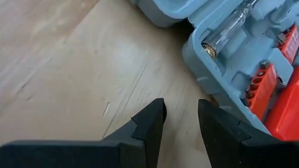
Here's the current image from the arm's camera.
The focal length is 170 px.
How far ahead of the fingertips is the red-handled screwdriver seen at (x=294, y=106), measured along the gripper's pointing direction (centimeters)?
Only counting the approach direction, the red-handled screwdriver seen at (x=294, y=106) is forward of the fingertip plane by 1.2 centimeters.
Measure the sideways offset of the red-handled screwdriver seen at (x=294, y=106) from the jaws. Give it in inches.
Lining my fingers up with the red-handled screwdriver seen at (x=294, y=106) takes a sideways move of 3.4 inches to the right.
